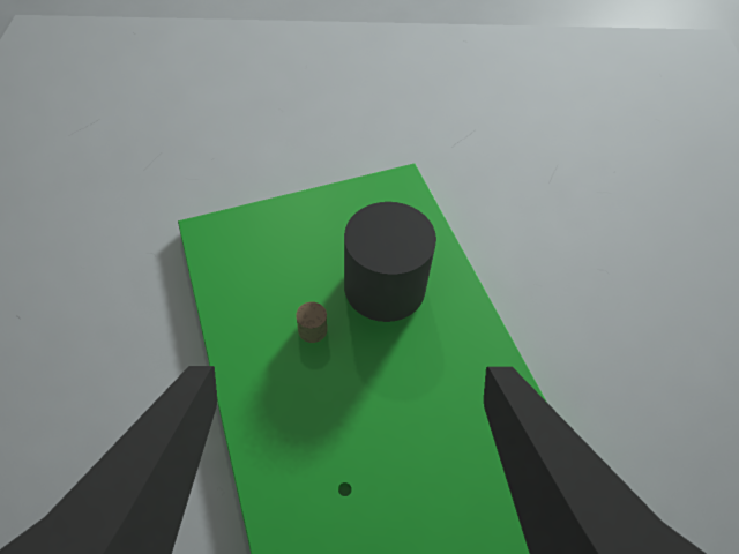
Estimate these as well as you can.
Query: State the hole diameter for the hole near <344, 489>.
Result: Approx. 0.5 centimetres
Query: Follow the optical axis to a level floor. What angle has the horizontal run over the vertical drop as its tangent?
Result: Approx. 34°
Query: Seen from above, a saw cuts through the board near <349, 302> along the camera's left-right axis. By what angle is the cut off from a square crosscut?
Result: Approx. 23°
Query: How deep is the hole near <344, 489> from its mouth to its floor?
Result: Approx. 0.4 centimetres
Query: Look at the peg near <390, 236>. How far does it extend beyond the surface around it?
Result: Approx. 3.5 centimetres
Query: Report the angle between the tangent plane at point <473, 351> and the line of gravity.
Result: Approx. 90°
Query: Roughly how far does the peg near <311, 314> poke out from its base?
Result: Approx. 1.2 centimetres
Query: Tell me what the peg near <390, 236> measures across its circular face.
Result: Approx. 3.5 centimetres
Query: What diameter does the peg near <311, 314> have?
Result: Approx. 1.2 centimetres
